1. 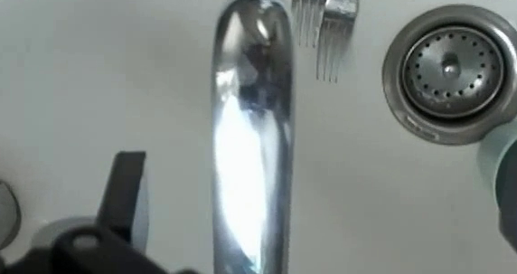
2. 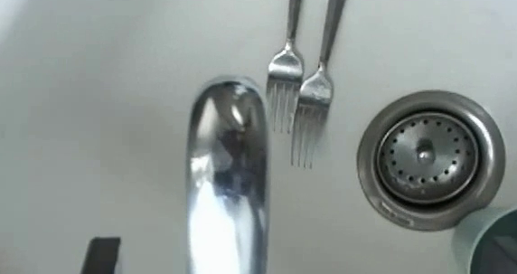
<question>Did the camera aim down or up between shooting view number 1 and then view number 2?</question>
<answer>Up.</answer>
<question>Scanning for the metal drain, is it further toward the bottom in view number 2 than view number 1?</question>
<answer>Yes.</answer>
